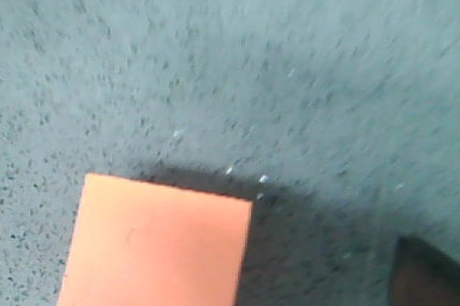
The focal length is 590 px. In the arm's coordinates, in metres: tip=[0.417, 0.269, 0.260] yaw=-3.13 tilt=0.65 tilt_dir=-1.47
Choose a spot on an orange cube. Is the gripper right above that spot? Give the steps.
Orange cube: pixel (156, 252)
Going straight down, the gripper lands at: (216, 292)
Error right in the picture ~ -0.020 m
Error up in the picture ~ 0.013 m
Picture right, in the arm's axes = (cos(yaw), sin(yaw)) = (cos(-3.13), sin(-3.13)) = (-1.000, -0.012)
Picture up, in the arm's axes = (-sin(yaw), cos(yaw)) = (0.012, -1.000)
Move = error right * picture right + error up * picture up = -0.020 * (-1.000, -0.012) + 0.013 * (0.012, -1.000) = (0.020, -0.013) m
Target = tip + move = (0.417, 0.269) + (0.020, -0.013) = (0.437, 0.256) m
Distance to move = sqrt(0.020**2 + (-0.013)**2) = 0.024 m
Lined up (within 0.02 m)? 0.024 >= 0.02, so no
